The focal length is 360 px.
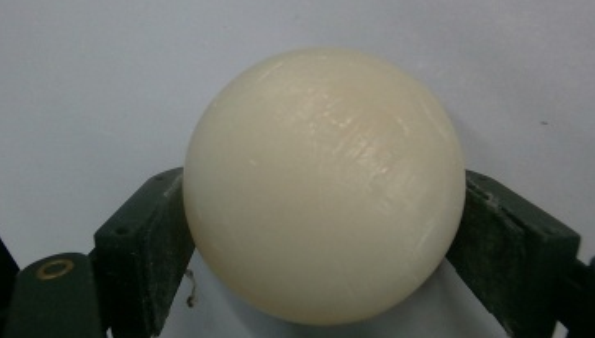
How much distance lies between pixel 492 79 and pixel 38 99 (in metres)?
0.16

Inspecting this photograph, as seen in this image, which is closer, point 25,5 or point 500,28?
point 500,28

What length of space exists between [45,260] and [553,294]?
3.79 inches

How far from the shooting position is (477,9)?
123 millimetres

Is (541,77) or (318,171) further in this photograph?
(541,77)

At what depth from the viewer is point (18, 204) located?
0.398 feet

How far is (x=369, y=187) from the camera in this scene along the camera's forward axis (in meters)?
0.08

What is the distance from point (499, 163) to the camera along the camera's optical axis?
0.11m

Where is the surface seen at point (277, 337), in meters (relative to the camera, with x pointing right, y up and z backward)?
(-0.006, -0.052, -0.109)

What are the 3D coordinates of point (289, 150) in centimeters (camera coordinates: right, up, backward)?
(-0.2, 0.4, -7.2)

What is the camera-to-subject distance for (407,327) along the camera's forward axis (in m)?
0.11

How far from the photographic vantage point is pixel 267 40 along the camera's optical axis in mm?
128

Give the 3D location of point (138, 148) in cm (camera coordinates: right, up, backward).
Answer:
(-5.5, 0.7, -12.2)

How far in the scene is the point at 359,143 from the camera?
2.83 inches

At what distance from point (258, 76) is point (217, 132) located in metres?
0.01

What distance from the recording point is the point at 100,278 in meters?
0.07

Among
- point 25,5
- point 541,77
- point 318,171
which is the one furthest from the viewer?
point 25,5

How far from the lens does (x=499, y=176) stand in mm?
108

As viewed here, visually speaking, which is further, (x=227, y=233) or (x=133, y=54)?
(x=133, y=54)

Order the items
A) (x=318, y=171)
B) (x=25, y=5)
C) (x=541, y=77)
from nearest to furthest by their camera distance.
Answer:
(x=318, y=171) → (x=541, y=77) → (x=25, y=5)

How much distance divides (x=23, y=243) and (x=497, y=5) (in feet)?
0.59

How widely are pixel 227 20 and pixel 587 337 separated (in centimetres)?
13.4

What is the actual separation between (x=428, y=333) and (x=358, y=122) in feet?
0.23
